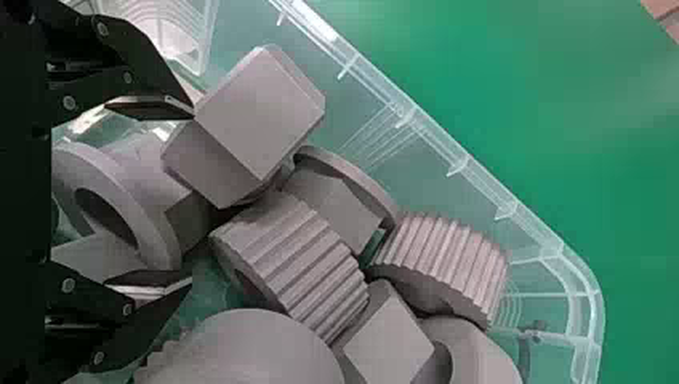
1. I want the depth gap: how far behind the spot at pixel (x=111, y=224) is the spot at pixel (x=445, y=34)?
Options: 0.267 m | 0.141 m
0.267 m
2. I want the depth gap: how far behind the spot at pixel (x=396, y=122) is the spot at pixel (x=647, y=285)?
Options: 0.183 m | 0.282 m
0.282 m
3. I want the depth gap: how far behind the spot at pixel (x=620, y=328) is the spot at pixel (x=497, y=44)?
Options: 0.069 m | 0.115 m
0.069 m
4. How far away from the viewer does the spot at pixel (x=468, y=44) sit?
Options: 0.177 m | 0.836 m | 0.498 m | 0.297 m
0.498 m
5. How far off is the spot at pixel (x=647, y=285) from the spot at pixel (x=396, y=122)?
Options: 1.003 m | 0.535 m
0.535 m
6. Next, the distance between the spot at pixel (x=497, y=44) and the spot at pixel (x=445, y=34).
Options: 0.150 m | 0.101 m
0.101 m
